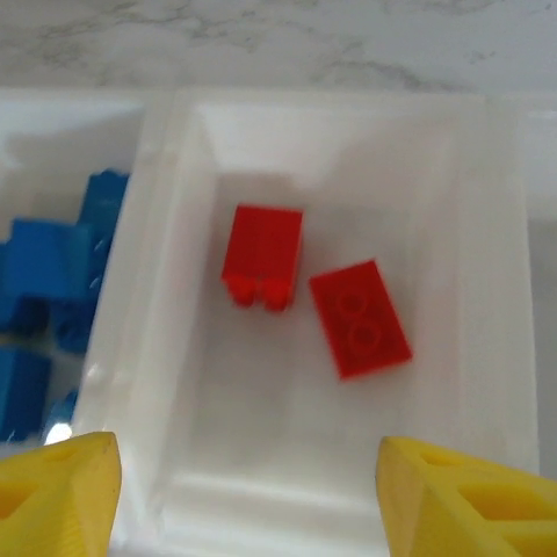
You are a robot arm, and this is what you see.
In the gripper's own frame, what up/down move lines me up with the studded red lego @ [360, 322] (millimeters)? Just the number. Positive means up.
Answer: -28
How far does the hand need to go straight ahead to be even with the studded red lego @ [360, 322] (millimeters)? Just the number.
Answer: 106
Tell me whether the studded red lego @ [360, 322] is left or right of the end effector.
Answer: right
